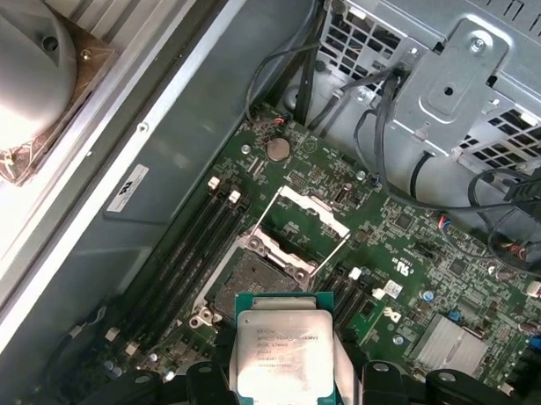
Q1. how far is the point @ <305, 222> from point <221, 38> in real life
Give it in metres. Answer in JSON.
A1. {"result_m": 0.174}

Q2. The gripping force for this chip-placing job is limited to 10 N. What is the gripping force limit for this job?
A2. The gripping force limit is 10 N.

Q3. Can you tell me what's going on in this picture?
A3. A black gripper holds a processor chip above a green circuit board with an open socket, inside a grey metal computer case with loose cables.

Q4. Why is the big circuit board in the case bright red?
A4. The circuit board is actually green, not red.

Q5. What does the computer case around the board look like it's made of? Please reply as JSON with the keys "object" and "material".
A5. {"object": "computer case", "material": "metal"}

